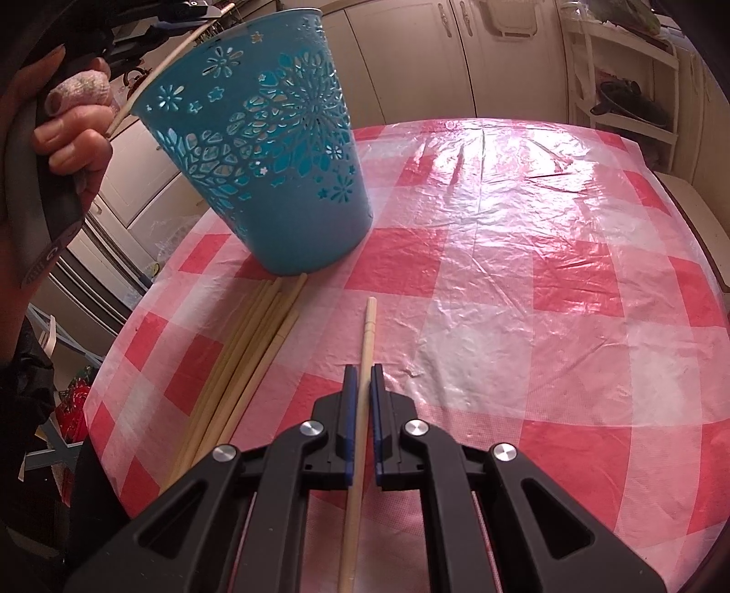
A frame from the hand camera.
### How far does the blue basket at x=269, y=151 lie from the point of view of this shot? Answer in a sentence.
The camera sees the blue basket at x=269, y=151 at a depth of 0.118 m.

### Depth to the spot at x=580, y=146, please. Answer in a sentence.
The spot at x=580, y=146 lies at roughly 0.187 m from the camera.

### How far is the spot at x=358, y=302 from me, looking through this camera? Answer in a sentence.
The estimated depth of the spot at x=358, y=302 from the camera is 0.162 m.

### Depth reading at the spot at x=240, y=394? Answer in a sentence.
The camera is separated from the spot at x=240, y=394 by 0.146 m.

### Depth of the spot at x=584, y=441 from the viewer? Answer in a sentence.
In this image, the depth of the spot at x=584, y=441 is roughly 0.078 m.

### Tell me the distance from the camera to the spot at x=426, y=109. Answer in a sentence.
The spot at x=426, y=109 lies at roughly 0.869 m from the camera.

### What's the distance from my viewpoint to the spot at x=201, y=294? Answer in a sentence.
The range from the camera to the spot at x=201, y=294 is 0.221 m.

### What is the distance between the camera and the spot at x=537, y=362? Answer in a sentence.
The spot at x=537, y=362 is at a depth of 0.107 m.

